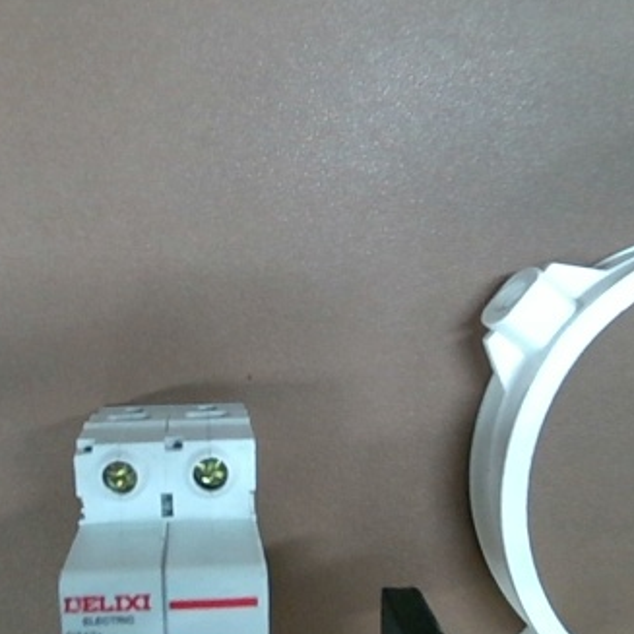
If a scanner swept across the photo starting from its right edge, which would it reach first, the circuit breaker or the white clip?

The white clip.

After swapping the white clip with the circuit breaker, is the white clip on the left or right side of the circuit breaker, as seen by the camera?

Left.

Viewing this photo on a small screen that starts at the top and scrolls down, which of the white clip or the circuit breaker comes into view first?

The white clip.

